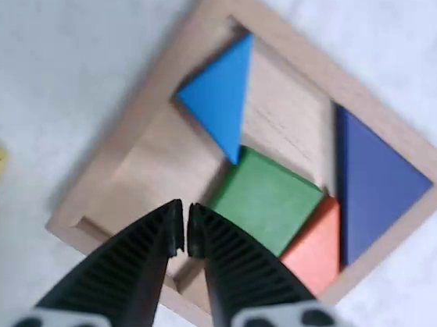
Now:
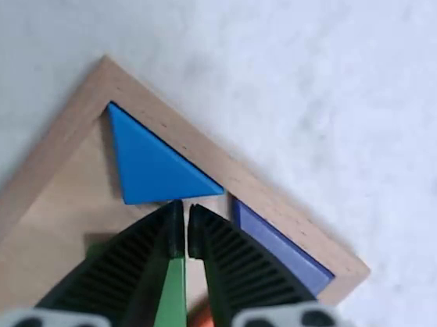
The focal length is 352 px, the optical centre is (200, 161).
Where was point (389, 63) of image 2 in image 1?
out of view
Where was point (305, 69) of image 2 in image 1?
out of view
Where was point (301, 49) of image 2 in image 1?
out of view
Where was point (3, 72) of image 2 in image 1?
out of view
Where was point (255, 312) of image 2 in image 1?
on the gripper
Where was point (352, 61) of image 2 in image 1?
out of view
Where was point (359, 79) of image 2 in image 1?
out of view
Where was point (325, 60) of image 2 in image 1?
out of view
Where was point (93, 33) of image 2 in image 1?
out of view
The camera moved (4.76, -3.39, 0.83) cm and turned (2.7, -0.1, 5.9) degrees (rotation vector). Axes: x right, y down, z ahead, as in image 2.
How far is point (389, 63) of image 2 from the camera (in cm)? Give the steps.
Same point in image 1: out of view, so can't triangulate
Depth by eye ≈ 11.7 cm
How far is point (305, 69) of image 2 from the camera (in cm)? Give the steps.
Same point in image 1: out of view, so can't triangulate
Depth by eye ≈ 11.7 cm
